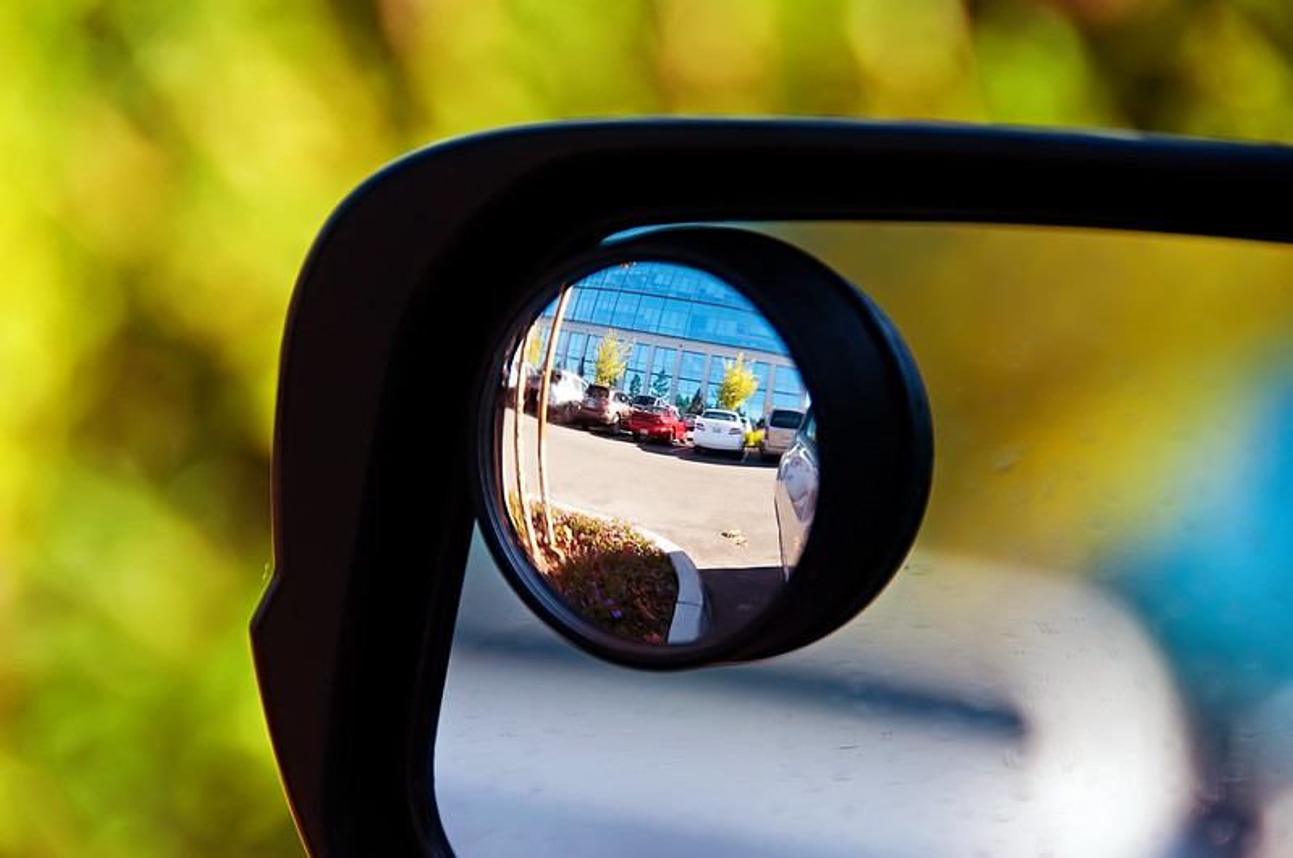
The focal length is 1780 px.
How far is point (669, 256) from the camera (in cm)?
22.9
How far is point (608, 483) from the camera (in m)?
0.230
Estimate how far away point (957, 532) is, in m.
0.240
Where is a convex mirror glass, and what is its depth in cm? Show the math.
Position in the image: (657, 453)
Endpoints: (621, 262), (692, 640)
Span in the image = √((692 - 621)² + (640 - 262)²) = 385 px
Real span ≈ 4.9 cm
Distance = focal length · real span / span in the image = 1780 · 4.9 / 385 = 22.7 cm
